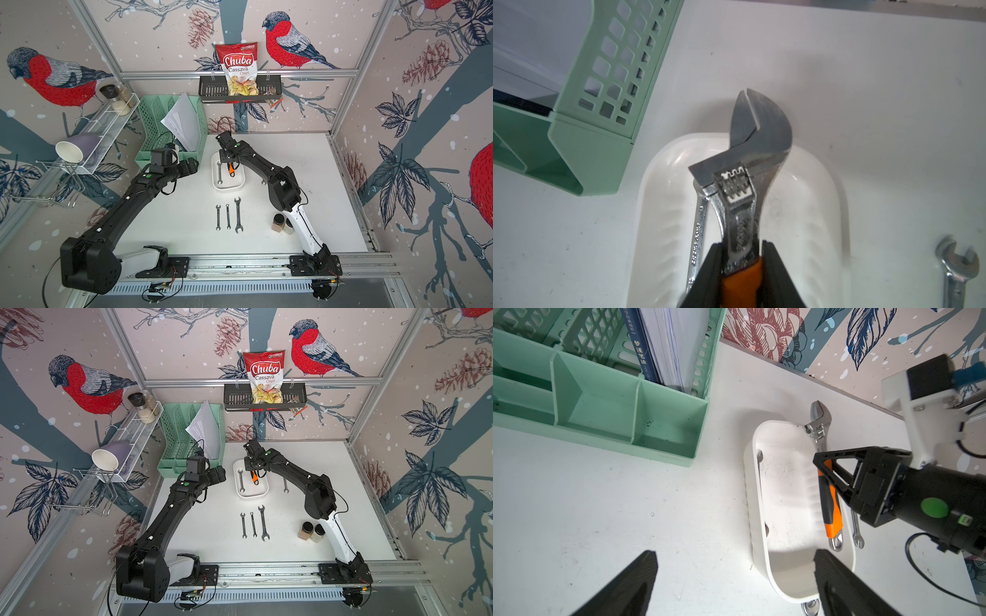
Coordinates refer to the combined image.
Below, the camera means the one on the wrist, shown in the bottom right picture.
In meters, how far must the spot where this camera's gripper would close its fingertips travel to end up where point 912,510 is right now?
0.156

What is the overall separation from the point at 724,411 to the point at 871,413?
49.6 cm

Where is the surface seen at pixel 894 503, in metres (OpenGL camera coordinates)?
(0.144, -0.038, -0.157)

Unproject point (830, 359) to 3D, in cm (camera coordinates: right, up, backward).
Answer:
(26.2, 26.0, -48.3)

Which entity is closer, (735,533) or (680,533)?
(680,533)

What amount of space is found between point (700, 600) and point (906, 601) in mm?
454

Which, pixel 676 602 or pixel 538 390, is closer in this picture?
pixel 538 390

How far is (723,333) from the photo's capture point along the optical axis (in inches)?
16.88

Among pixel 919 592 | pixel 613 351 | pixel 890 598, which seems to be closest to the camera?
pixel 613 351

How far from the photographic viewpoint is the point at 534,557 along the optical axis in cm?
19.6

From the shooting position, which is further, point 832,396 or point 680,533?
point 832,396

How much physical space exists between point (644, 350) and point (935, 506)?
287mm

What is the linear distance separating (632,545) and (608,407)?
18.2 centimetres

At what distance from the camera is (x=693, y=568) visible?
24.9 centimetres

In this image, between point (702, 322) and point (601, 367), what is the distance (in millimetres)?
230

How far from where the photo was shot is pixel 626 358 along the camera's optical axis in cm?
29.7

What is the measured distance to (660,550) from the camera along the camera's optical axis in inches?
9.49

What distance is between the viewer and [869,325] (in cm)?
41.2

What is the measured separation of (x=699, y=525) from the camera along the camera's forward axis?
10.56 inches

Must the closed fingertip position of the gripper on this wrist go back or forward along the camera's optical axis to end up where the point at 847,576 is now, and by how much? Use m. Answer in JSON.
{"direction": "back", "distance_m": 0.024}

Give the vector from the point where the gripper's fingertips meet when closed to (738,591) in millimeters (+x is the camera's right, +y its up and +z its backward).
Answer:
(3, -138, -166)

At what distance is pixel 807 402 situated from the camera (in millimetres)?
449

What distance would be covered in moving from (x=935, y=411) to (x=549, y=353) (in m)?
0.373

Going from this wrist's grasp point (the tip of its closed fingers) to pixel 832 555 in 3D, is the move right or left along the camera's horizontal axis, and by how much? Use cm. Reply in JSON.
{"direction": "right", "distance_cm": 4.7}

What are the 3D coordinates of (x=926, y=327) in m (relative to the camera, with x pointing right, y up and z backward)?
(0.454, 0.294, -0.412)

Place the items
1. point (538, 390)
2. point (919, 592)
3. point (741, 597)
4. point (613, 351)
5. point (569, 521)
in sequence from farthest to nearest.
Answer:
1. point (919, 592)
2. point (613, 351)
3. point (741, 597)
4. point (569, 521)
5. point (538, 390)

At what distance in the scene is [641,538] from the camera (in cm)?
23.7
